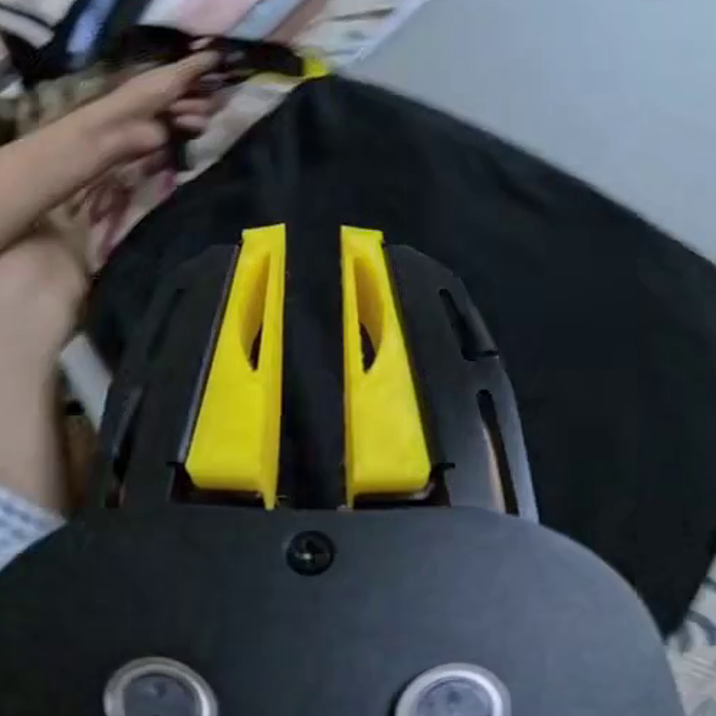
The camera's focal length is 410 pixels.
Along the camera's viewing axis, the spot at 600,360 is 306mm out.
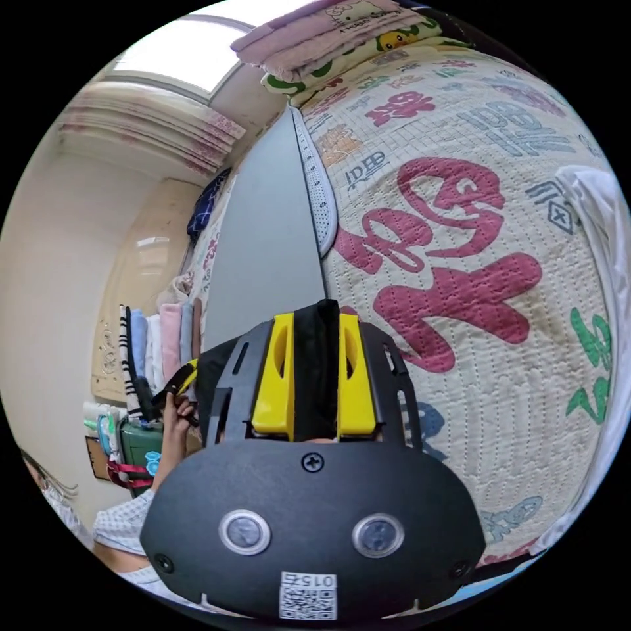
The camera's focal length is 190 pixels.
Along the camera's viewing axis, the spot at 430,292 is 200mm out.
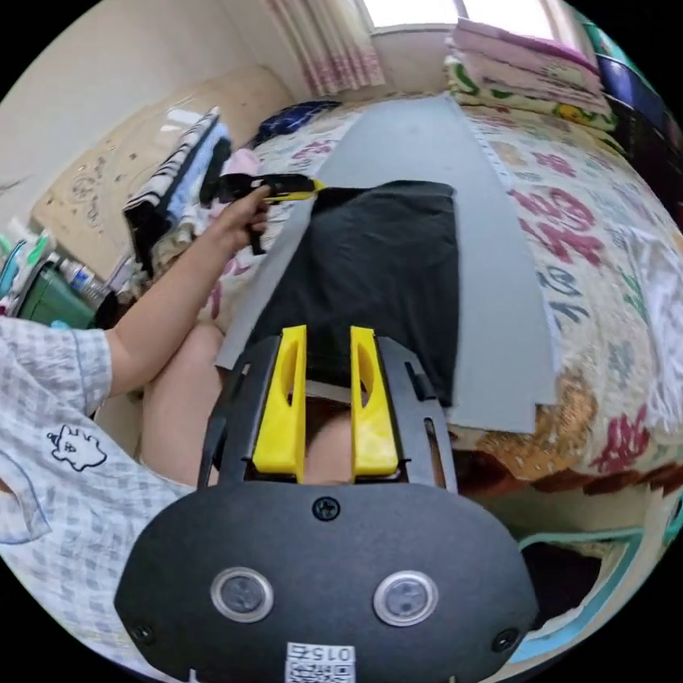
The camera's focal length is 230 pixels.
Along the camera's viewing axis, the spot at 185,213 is 487mm out.
